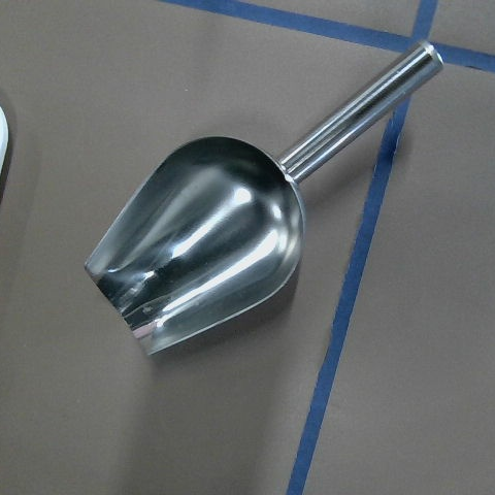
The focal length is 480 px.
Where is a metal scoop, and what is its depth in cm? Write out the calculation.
Location: (203, 244)
Edges: (114, 304), (440, 61)
Apparent size = sqrt((440 - 114)**2 + (304 - 61)**2) = 407 px
True size ~ 23.1 cm
Depth = focal length * true size / apparent size = 480 * 23.1 / 407 = 27.2 cm
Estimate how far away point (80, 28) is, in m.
0.312
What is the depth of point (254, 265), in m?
0.279
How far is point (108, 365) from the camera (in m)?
0.317
